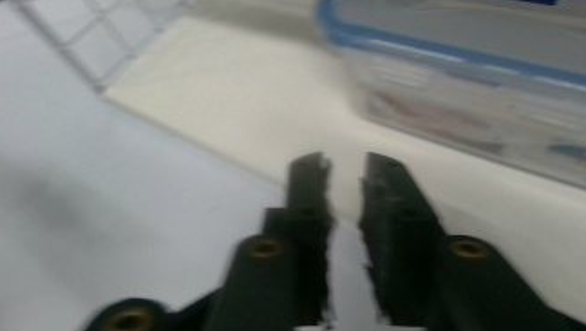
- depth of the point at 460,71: 11.0 cm
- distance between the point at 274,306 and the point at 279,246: 1.6 cm
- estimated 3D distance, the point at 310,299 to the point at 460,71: 7.6 cm
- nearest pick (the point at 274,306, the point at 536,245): The point at 274,306
